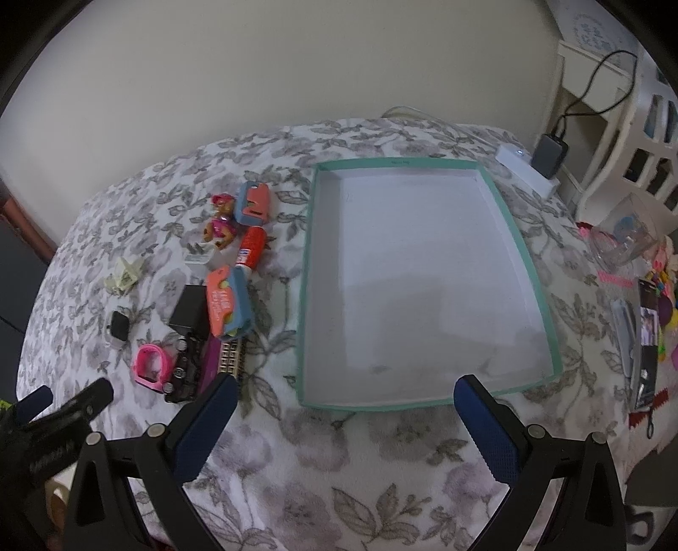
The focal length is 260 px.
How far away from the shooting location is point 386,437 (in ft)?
0.619

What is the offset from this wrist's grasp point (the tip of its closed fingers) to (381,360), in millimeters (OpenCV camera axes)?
(31, 17, 89)

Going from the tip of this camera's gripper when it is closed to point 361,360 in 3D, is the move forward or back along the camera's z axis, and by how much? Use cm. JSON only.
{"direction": "forward", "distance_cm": 9.0}

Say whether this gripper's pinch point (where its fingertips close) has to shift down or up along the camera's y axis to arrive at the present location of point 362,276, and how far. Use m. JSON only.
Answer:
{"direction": "up", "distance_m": 0.058}

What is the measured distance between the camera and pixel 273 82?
1.239ft

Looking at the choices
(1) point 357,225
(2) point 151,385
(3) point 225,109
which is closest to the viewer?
(2) point 151,385

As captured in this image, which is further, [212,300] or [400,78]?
[400,78]

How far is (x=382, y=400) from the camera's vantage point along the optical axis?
203mm

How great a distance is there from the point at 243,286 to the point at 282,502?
0.200 meters

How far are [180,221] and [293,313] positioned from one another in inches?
10.43

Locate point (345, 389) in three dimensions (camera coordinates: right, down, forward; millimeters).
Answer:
(2, 77, 210)

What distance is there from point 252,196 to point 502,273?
1.026ft

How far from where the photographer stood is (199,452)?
68mm

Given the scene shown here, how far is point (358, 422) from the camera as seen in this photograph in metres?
0.197

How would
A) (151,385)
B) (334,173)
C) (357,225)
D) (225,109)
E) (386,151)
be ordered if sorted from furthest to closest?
(225,109) > (386,151) > (334,173) > (357,225) > (151,385)

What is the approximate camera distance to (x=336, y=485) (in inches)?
6.78

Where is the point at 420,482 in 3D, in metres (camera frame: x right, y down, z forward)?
(0.062, 0.150, 0.166)

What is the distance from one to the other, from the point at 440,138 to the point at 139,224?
22.70 inches

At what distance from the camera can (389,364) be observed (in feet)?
0.707

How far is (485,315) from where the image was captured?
0.736ft

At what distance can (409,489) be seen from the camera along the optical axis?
0.165 metres

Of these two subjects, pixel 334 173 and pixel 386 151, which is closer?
pixel 334 173

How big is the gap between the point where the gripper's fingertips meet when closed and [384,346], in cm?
10.0

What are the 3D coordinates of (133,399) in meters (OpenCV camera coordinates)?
(-0.247, 0.118, 0.215)

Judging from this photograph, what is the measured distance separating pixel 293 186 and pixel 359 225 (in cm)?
12.6

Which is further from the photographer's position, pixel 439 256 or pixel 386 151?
pixel 386 151

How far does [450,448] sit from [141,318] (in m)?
0.377
